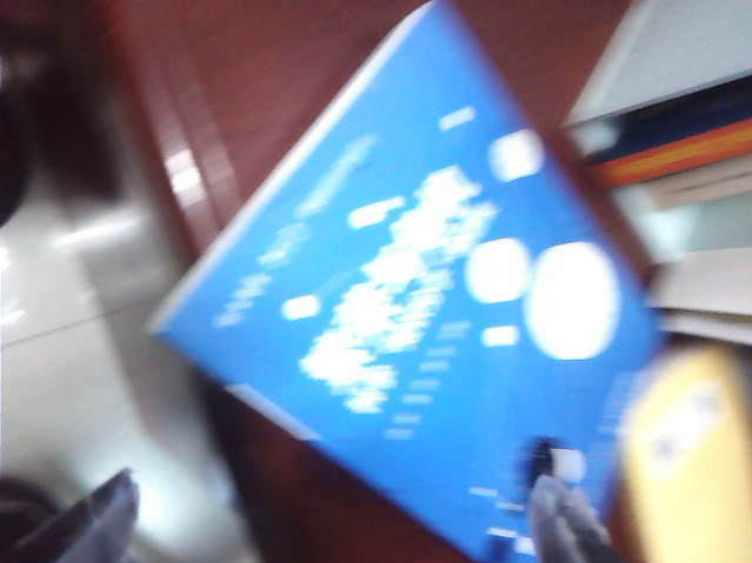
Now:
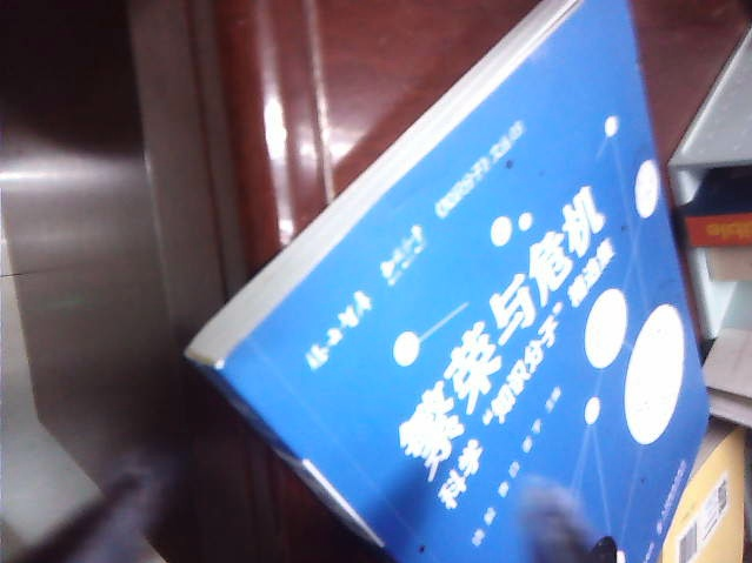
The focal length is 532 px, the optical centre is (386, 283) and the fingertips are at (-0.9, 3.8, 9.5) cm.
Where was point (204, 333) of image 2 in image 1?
[153, 314]
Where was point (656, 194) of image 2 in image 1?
[537, 155]
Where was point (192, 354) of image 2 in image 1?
[146, 328]
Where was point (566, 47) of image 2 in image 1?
[399, 71]
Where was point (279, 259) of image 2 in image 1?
[200, 263]
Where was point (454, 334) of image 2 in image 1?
[338, 294]
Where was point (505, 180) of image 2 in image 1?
[363, 180]
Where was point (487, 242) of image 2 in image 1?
[355, 226]
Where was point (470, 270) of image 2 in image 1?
[343, 248]
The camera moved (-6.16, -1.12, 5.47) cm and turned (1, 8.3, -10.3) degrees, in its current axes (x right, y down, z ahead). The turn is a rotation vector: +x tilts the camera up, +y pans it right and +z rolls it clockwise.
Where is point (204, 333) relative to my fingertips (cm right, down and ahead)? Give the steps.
In image 1: (153, 314)
Lens distortion: small
Without the rotation = (153, 314) rotated by (-1, -8.3, 10.3) degrees = (52, 273)
Parallax in x = 52 − 204 = -152 px
Pixels from centre = 52 − 386 = -334 px
Depth = (focal length × move right − pixels from centre × move ahead) / parallax = (532 × (-6.16) − (-334) × 5.47) / (-152) = (-3277.12 − (-1826.98)) / (-152) = -1450.14 / (-152) = 9.5 cm
Right of the camera = (x − centre x) × depth / focal length = (204 − 386) × 9.5 / 532 = -3.2 cm
Down from the camera = (y − centre y) × depth / focal length = (333 − 283) × 9.5 / 532 = 0.9 cm
Offset = (right, down, depth) − fingertips = (-3.2, 0.9, 9.5) − (-0.9, 3.8, 9.5) = (-2.3, -2.9, 0.0) cm
Between the fingers? no
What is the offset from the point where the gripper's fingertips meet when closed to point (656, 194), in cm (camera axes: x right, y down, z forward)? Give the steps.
In image 1: (537, 155)
Lens distortion: small
Without the rotation = (537, 155) rotated by (-1, -8.3, 10.3) degrees = (475, 190)
Parallax in x = 475 − 656 = -181 px
Pixels from centre = 475 − 386 = 89 px
Depth = (focal length × move right − pixels from centre × move ahead) / parallax = (532 × (-6.16) − 89 × 5.47) / (-181) = (-3277.12 − 486.83) / (-181) = -3763.95 / (-181) = 20.8 cm
Right of the camera ≈ 10.4 cm
Down from the camera ≈ -3.5 cm
Offset = (right, down, depth) − fingertips = (10.4, -3.5, 20.8) − (-0.9, 3.8, 9.5) = (11.3, -7.3, 11.3) cm
Between the fingers? no
